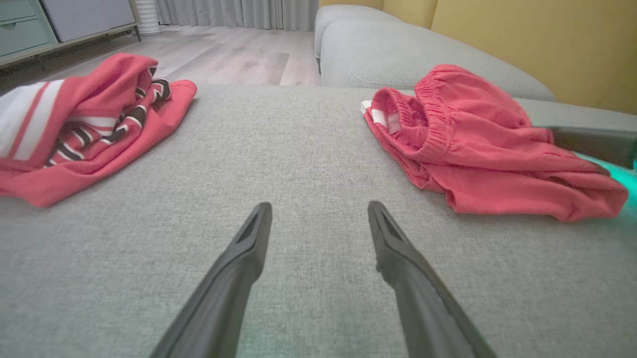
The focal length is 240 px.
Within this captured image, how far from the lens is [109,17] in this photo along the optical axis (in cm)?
184.2

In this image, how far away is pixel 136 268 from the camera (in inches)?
5.25

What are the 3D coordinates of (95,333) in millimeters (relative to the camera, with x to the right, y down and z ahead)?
(-108, 69, 111)

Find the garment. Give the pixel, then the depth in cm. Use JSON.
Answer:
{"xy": [477, 149], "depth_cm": 16.7}

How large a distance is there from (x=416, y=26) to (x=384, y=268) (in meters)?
1.448

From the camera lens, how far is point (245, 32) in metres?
2.807

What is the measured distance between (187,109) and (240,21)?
3.573m

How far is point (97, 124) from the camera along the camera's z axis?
0.617 feet

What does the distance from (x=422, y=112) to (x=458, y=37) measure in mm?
1231

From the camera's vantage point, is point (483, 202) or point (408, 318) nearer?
point (408, 318)

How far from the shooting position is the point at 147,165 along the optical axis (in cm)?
19.5

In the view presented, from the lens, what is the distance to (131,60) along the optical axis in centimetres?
21.8

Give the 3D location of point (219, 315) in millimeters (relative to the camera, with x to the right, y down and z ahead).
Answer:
(-25, 32, 60)

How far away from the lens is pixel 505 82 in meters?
0.568

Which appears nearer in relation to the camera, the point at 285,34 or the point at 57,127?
the point at 57,127

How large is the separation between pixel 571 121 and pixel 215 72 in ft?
5.867

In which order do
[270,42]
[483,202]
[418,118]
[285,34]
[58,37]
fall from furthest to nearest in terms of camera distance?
[285,34] > [270,42] > [58,37] > [418,118] > [483,202]

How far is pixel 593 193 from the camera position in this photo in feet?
0.557
